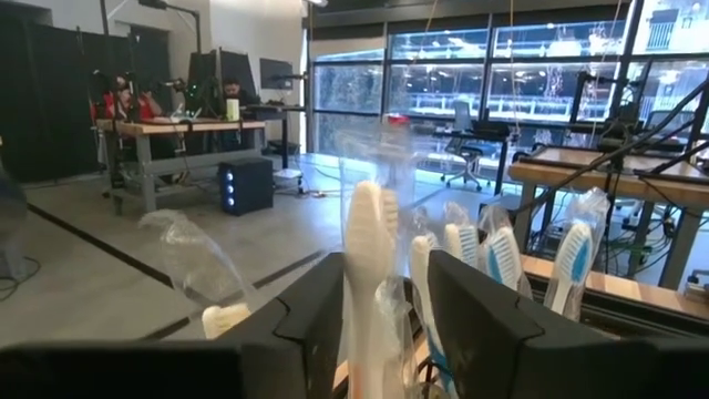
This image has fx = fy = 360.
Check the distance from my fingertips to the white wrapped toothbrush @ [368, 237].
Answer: roughly 1.1 centimeters
